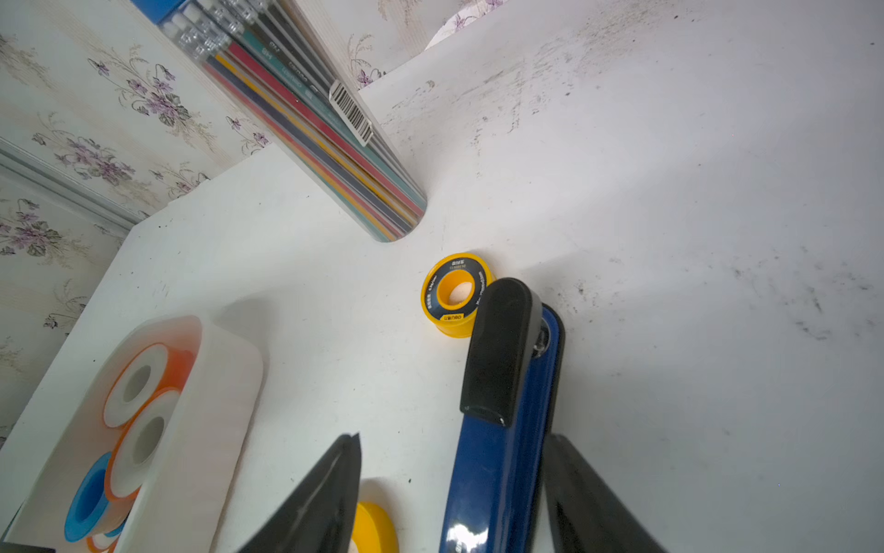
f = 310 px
Ignoring sideways offset, the yellow roll @ (458, 279) is ahead of the fingertips along the tool axis by 139 millimetres.
Laterally, the yellow roll @ (458, 279) lies away from the gripper tips by 9 millimetres to the right.
